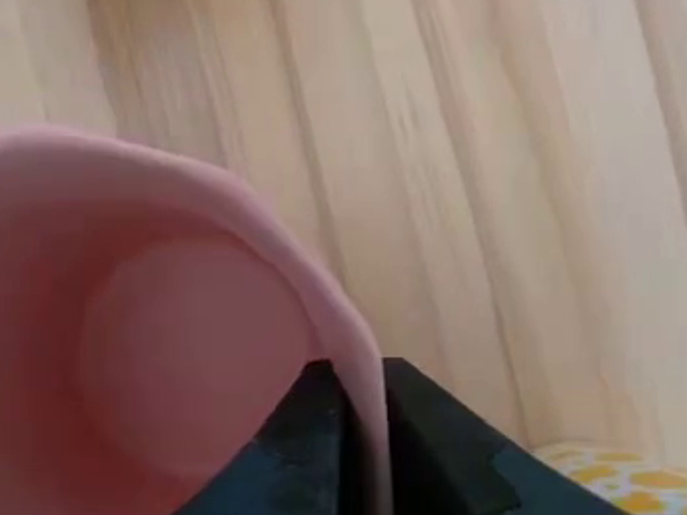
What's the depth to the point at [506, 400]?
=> 18.6 cm
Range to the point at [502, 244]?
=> 18.4 cm
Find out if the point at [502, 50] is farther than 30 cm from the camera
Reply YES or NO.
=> NO
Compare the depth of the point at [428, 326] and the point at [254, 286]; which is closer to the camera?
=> the point at [254, 286]
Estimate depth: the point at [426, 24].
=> 18.2 cm
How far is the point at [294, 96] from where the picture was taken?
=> 18.2 cm
